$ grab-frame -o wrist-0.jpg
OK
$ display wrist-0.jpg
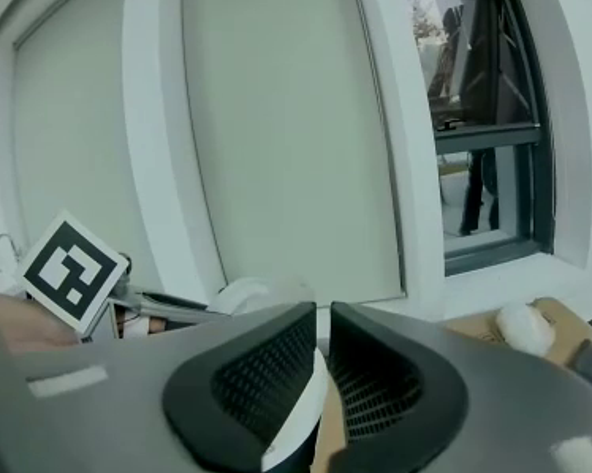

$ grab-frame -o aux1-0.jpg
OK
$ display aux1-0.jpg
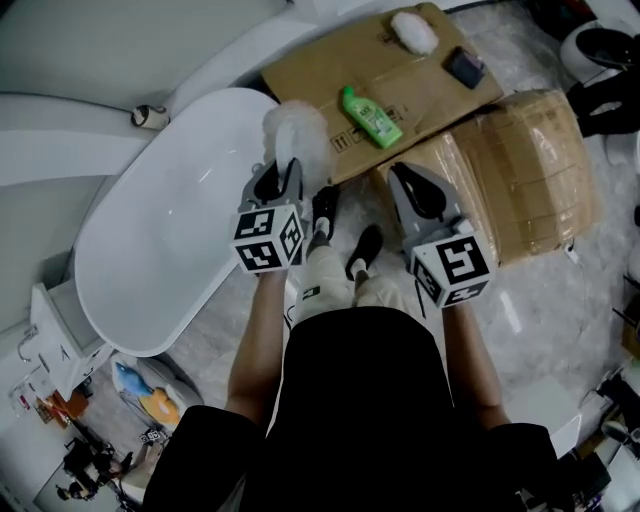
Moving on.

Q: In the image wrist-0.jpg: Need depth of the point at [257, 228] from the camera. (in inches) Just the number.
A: 39.4
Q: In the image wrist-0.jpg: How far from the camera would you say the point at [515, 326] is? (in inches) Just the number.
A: 18.2
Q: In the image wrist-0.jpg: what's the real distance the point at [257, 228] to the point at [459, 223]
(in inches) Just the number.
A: 44.5
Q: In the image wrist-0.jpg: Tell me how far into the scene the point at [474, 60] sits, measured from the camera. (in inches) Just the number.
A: 33.8
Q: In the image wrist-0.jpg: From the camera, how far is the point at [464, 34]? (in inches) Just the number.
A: 30.6
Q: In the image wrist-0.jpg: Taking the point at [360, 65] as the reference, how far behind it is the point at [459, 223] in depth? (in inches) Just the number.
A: 18.3
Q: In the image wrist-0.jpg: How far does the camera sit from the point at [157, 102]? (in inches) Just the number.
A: 29.8
